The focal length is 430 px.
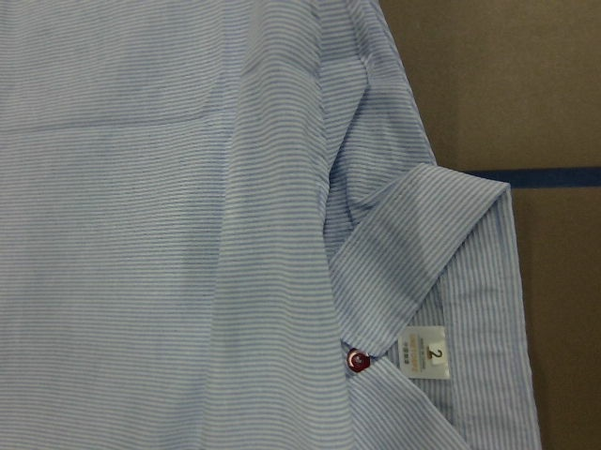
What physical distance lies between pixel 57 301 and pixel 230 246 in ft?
0.48

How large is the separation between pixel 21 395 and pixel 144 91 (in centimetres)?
21.5

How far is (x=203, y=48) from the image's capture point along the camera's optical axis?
0.900 ft

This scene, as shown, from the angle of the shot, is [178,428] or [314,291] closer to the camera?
[314,291]

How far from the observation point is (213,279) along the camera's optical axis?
252 millimetres

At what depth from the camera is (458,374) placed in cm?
21.3

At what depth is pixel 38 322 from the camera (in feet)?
0.94

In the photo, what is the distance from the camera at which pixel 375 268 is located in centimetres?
23.0

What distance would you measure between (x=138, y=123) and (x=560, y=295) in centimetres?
26.2

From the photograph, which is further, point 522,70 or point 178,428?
point 178,428

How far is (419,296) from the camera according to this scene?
0.22 m

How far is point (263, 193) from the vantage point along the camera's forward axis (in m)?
0.21

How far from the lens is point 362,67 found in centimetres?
23.4

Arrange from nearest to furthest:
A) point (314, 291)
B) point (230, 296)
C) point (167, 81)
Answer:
1. point (314, 291)
2. point (230, 296)
3. point (167, 81)

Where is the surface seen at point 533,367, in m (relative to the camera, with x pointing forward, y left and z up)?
(0.207, -0.111, -0.069)

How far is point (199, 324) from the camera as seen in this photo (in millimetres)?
252

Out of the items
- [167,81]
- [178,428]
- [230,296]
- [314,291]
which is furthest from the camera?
[167,81]

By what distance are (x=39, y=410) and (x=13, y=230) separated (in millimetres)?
122

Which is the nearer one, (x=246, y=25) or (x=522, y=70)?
(x=522, y=70)

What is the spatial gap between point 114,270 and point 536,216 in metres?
0.24

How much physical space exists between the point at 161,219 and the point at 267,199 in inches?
3.53

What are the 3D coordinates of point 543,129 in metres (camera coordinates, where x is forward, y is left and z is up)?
(0.217, -0.121, 0.047)

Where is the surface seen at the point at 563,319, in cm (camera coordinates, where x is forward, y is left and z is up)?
(20.5, -12.4, -4.5)
